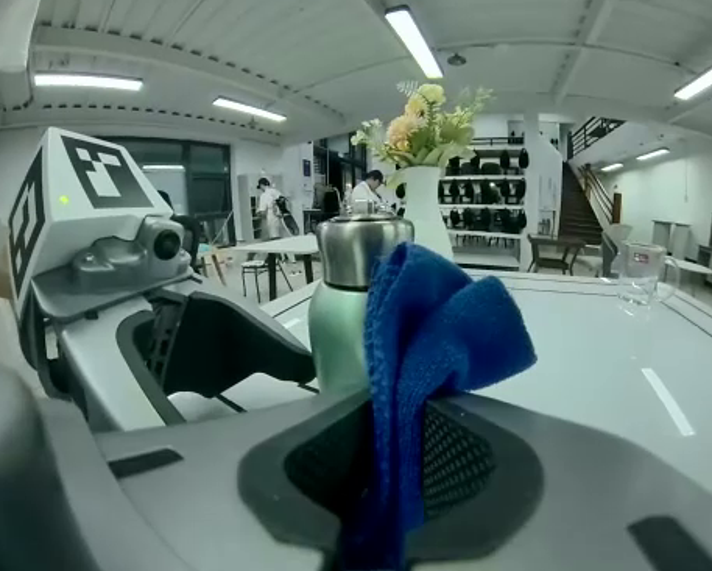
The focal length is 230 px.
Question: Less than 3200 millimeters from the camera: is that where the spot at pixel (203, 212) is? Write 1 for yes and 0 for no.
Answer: 0

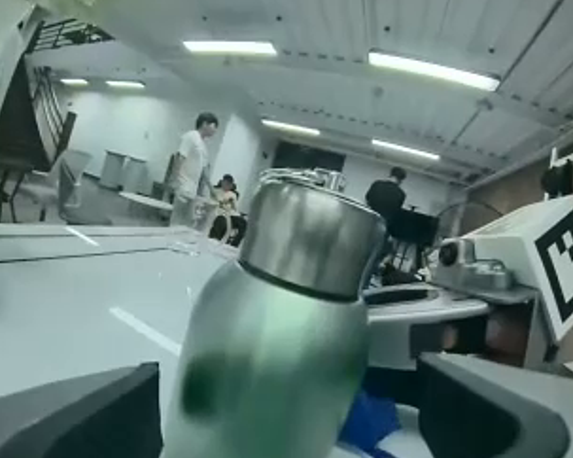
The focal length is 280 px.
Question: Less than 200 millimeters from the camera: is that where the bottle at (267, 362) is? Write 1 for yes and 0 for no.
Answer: 1

